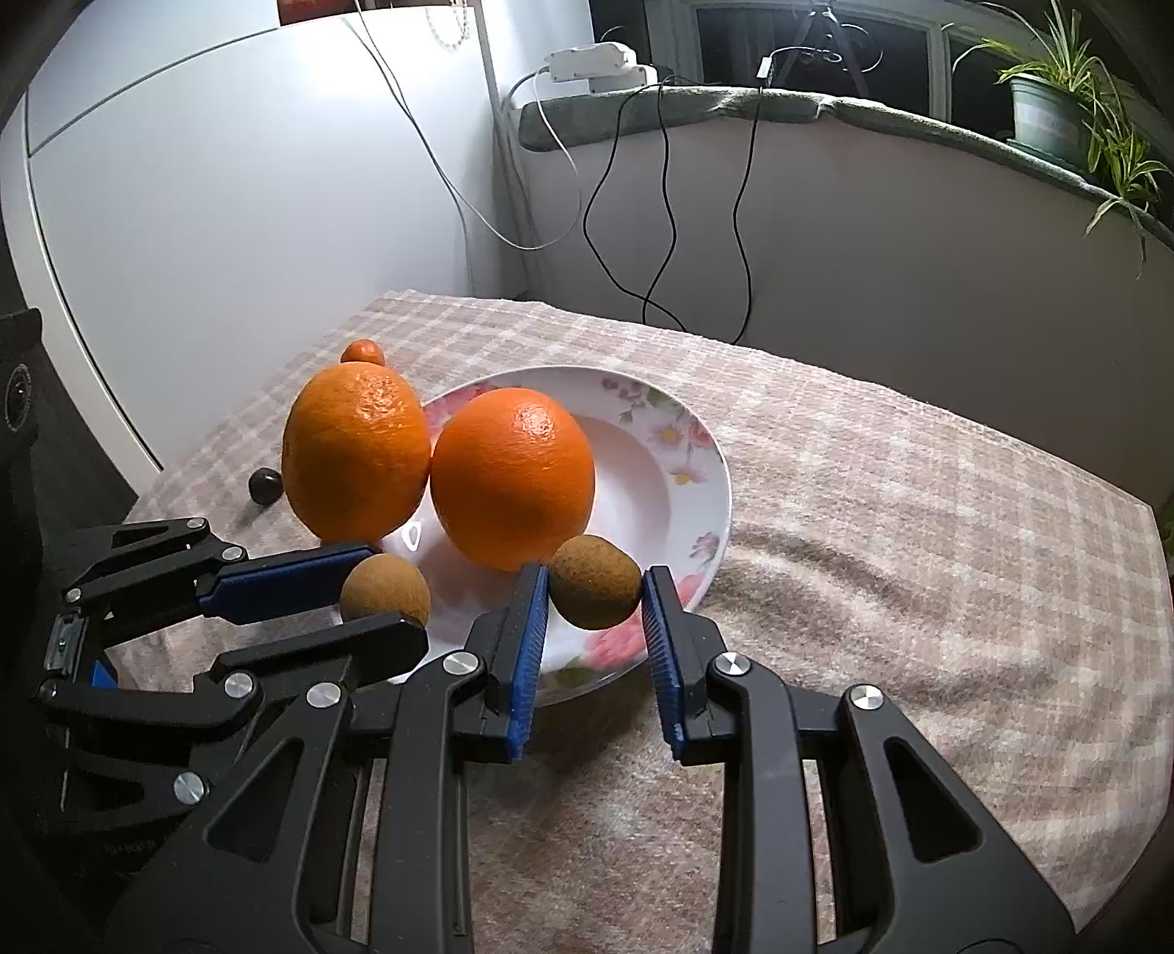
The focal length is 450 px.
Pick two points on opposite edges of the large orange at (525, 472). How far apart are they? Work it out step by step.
True size ≈ 6.2 cm
Edges: (433, 503), (591, 451)
Size in pixels = √((591 − 433)² + (503 − 451)²) = 166 px
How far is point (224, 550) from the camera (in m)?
0.10
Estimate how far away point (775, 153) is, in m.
0.38
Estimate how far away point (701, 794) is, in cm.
11.5
